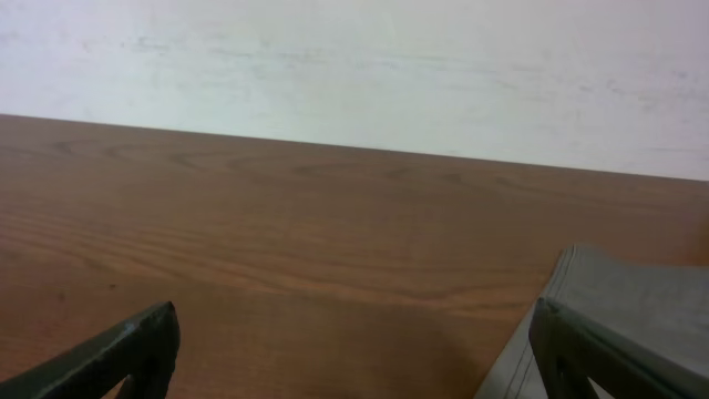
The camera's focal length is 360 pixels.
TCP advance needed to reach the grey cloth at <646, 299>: 20.0cm
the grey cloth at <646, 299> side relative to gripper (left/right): Right
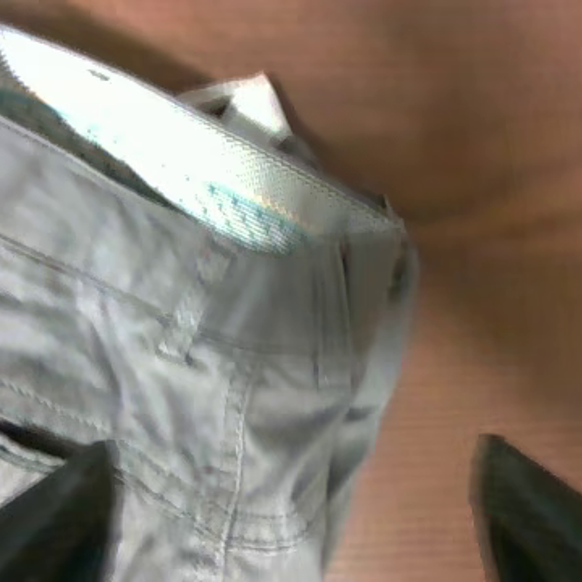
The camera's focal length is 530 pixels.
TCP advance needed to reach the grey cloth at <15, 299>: 12.2cm
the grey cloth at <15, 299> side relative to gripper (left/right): Left
